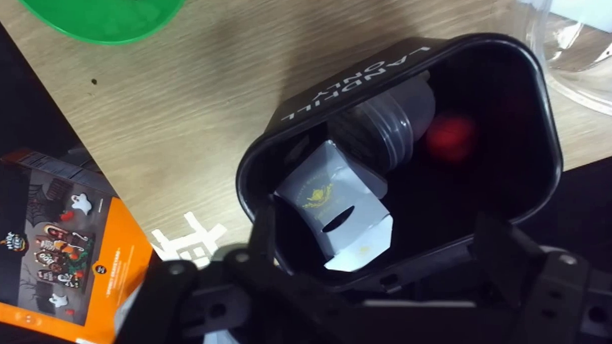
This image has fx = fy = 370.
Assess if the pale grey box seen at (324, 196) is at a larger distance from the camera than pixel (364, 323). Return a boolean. true
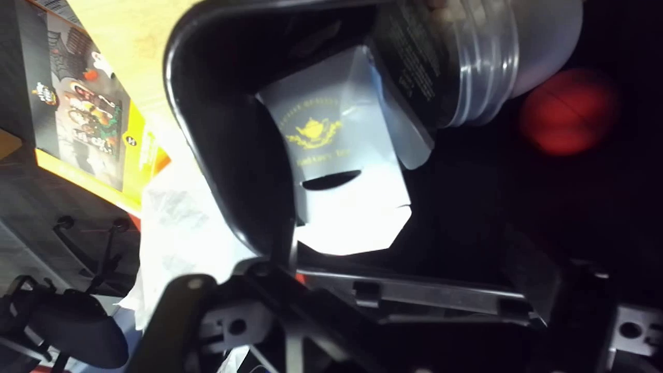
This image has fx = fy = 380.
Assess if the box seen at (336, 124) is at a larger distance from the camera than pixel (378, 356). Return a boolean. true
